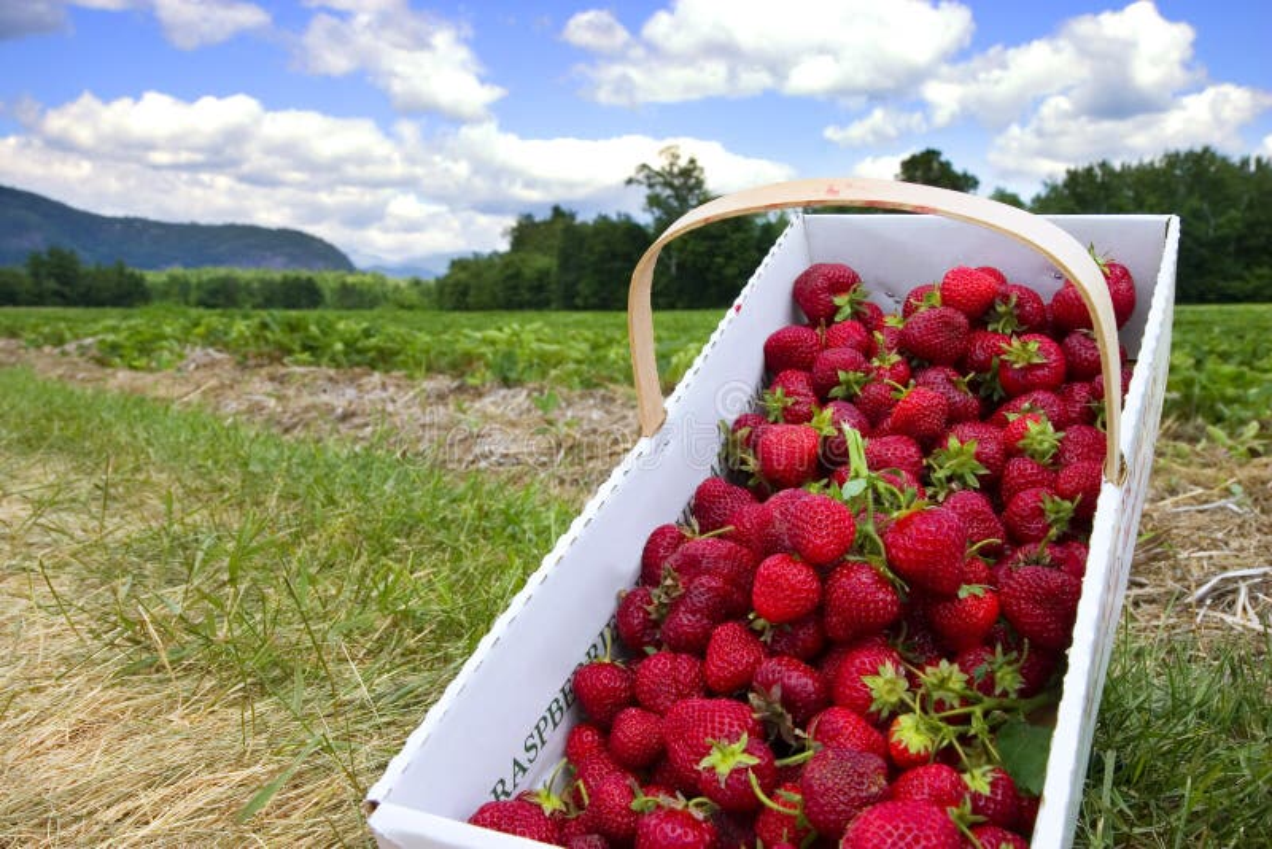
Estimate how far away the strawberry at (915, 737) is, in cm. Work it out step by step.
Edges: (912, 713), (912, 768)
True size ≈ 2.1 cm
Size in the image = 768 - 713 = 55 px
Focal length ≈ 1090 px
Depth = focal length × true size / size in the image = 1090 × 2.1 / 55 = 41.6 cm
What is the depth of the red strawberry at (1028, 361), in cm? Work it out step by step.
Edges: (997, 365), (1067, 365)
True size ≈ 4.0 cm
Size in the image = 1067 - 997 = 70 px
Depth = focal length × true size / size in the image = 1090 × 4.0 / 70 = 62.3 cm
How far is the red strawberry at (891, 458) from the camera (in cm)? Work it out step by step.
Edges: (866, 449), (924, 459)
True size ≈ 3.1 cm
Size in the image = √((924 - 866)² + (459 - 449)²) = 59 px
Depth = focal length × true size / size in the image = 1090 × 3.1 / 59 = 57.3 cm
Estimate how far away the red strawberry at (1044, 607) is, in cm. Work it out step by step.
Edges: (1039, 565), (1039, 647)
True size ≈ 3.5 cm
Size in the image = 647 - 565 = 82 px
Depth = focal length × true size / size in the image = 1090 × 3.5 / 82 = 46.5 cm
